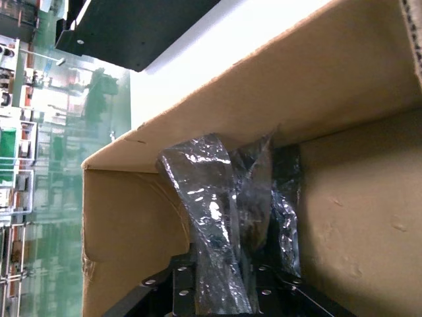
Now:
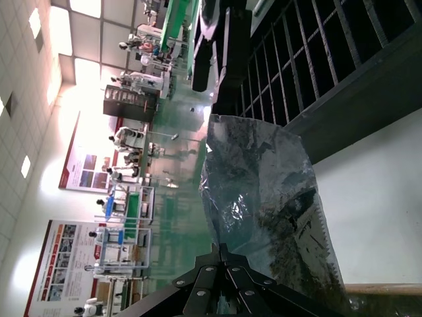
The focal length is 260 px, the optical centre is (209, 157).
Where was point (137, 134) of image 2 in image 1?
[4, 50]
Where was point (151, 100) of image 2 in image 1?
[30, 12]
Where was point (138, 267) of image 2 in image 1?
[19, 213]
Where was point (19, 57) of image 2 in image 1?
out of view
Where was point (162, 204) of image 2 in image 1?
[48, 143]
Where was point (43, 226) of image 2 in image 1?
out of view
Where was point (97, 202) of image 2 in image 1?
out of view
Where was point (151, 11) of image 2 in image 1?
out of view
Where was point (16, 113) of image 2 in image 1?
out of view
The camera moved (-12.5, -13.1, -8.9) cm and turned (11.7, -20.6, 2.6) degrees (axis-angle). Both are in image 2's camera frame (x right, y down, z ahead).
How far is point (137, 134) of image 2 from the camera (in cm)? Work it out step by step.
In image 1: (4, 50)
Lens distortion: small
Without the rotation = (4, 50) rotated by (-11.7, 20.6, -2.6) degrees = (130, 127)
Parallax in x = 130 - 137 = -7 px, too small to triangulate
Estimated depth ≈ 480.0 cm
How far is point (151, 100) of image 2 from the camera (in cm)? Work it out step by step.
In image 1: (30, 12)
Lens distortion: small
Without the rotation = (30, 12) rotated by (-11.7, 20.6, -2.6) degrees = (149, 95)
Parallax in y = 95 - 100 = -5 px, too small to triangulate
Estimated depth ≈ 760.1 cm
